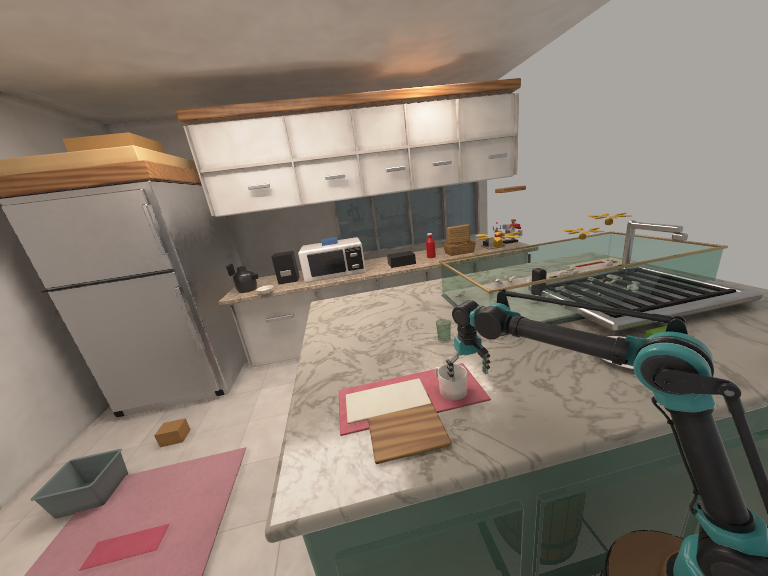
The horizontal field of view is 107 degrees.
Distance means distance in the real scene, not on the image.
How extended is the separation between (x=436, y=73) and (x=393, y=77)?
52.9 cm

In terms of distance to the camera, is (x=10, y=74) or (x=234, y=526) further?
(x=10, y=74)

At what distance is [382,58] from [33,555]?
14.894ft

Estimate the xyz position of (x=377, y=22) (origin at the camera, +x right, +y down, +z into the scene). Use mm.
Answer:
(-51, -2071, 2220)

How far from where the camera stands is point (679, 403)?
570 mm

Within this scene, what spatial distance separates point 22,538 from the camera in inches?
70.57

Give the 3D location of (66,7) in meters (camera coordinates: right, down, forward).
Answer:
(-1.849, -1.633, 1.657)

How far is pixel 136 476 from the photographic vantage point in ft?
6.891

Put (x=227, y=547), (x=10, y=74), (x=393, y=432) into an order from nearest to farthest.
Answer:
(x=393, y=432), (x=227, y=547), (x=10, y=74)

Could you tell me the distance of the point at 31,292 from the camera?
244.6cm

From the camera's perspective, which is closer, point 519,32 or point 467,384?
point 467,384

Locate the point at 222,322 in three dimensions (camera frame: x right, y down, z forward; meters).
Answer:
(-1.737, 0.371, 3.062)

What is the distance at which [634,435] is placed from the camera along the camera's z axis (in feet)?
2.845

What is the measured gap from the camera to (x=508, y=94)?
3.236 meters

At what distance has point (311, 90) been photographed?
11.226ft

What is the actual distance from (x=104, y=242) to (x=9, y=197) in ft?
2.181

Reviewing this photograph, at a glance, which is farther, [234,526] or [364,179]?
[364,179]

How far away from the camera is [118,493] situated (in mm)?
1986

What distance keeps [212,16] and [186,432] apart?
3.154 meters

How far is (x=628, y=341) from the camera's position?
645 mm

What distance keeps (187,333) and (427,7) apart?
3.323m

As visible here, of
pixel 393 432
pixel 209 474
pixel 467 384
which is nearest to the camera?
pixel 393 432

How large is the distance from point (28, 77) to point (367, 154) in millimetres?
2860
